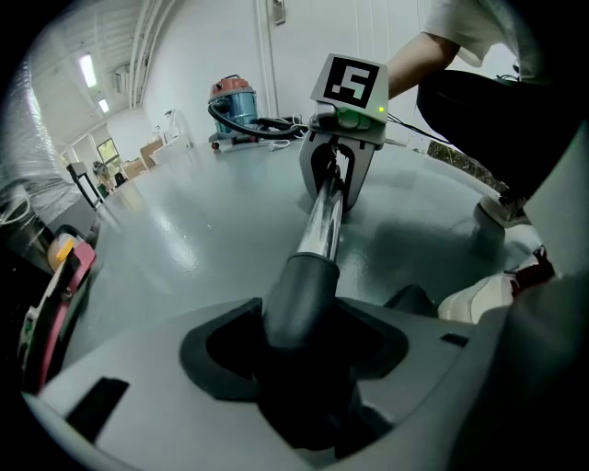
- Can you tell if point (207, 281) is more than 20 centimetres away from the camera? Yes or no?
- no
